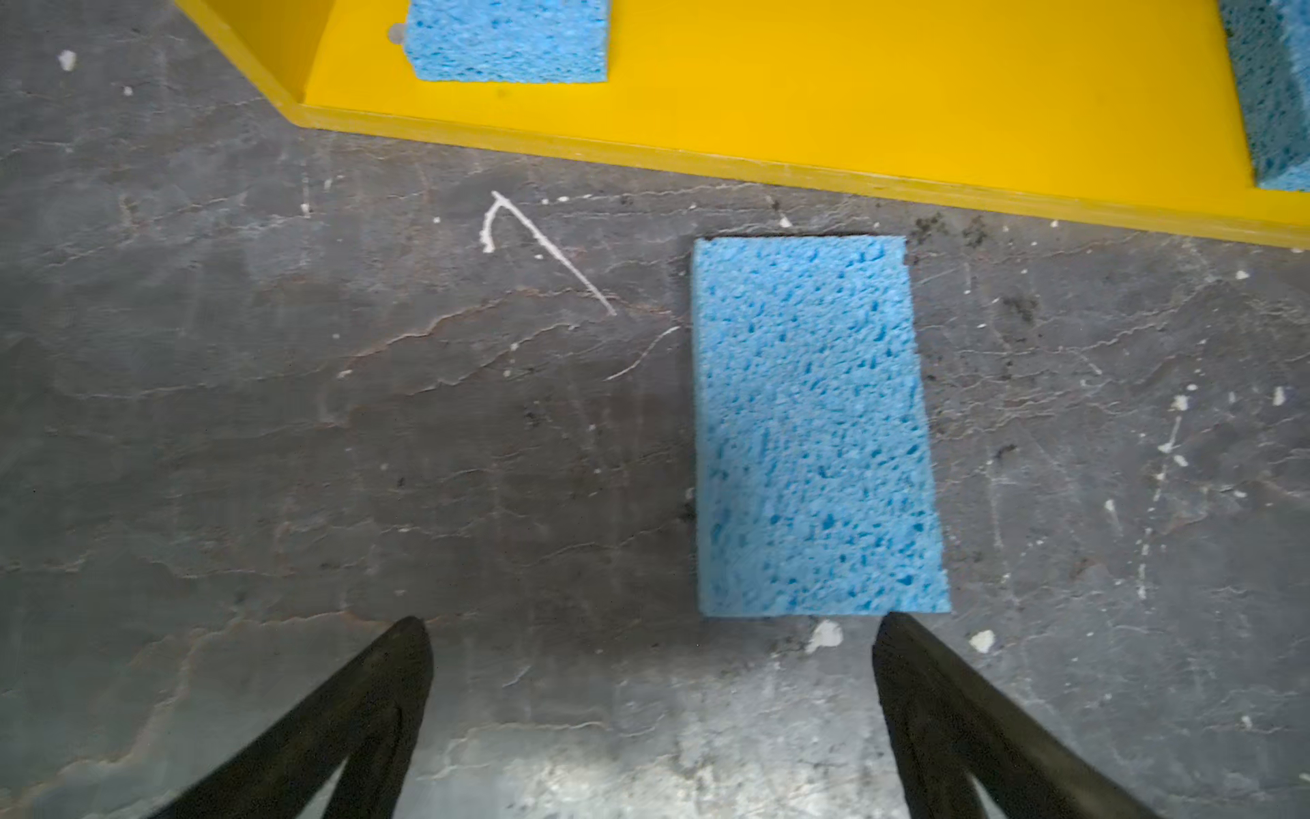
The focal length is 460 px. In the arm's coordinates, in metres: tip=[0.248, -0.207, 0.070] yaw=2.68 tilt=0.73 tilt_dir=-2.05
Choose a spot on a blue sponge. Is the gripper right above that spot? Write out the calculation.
Blue sponge: at (475, 41)
Going straight down, the gripper lands at: (646, 603)
Offset right in the picture ≈ -0.064 m
Offset up in the picture ≈ 0.185 m
Picture right, in the arm's axes = (cos(yaw), sin(yaw)) = (cos(2.68), sin(2.68)) = (-0.895, 0.445)
Picture up, in the arm's axes = (-sin(yaw), cos(yaw)) = (-0.445, -0.895)
Move = offset right × picture right + offset up × picture up = -0.064 × (-0.895, 0.445) + 0.185 × (-0.445, -0.895) = (-0.025, -0.194) m
Goal = tip + move = (0.248, -0.207) + (-0.025, -0.194) = (0.223, -0.401) m
Length of the move = √((-0.025)² + (-0.194)²) = 0.196 m
Lined up (within 0.02 m)? 0.196 ≥ 0.02, so no
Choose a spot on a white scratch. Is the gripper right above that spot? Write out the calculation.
White scratch: at (502, 203)
Going straight down, the gripper lands at: (646, 603)
Offset right in the picture ≈ -0.058 m
Offset up in the picture ≈ 0.141 m
Picture right, in the arm's axes = (cos(yaw), sin(yaw)) = (cos(2.68), sin(2.68)) = (-0.895, 0.445)
Picture up, in the arm's axes = (-sin(yaw), cos(yaw)) = (-0.445, -0.895)
Move = offset right × picture right + offset up × picture up = -0.058 × (-0.895, 0.445) + 0.141 × (-0.445, -0.895) = (-0.011, -0.152) m
Goal = tip + move = (0.248, -0.207) + (-0.011, -0.152) = (0.237, -0.359) m
Length of the move = √((-0.011)² + (-0.152)²) = 0.152 m
Lined up (within 0.02 m)? 0.152 ≥ 0.02, so no
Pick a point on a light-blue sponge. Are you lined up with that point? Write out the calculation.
Light-blue sponge: at (816, 510)
Going straight down, the gripper lands at: (646, 603)
Offset right in the picture ≈ 0.054 m
Offset up in the picture ≈ 0.027 m
Picture right, in the arm's axes = (cos(yaw), sin(yaw)) = (cos(2.68), sin(2.68)) = (-0.895, 0.445)
Picture up, in the arm's axes = (-sin(yaw), cos(yaw)) = (-0.445, -0.895)
Move = offset right × picture right + offset up × picture up = 0.054 × (-0.895, 0.445) + 0.027 × (-0.445, -0.895) = (-0.060, 0.000) m
Goal = tip + move = (0.248, -0.207) + (-0.060, 0.000) = (0.188, -0.207) m
Length of the move = √((-0.060)² + 0.000²) = 0.060 m
Lined up (within 0.02 m)? 0.060 ≥ 0.02, so no
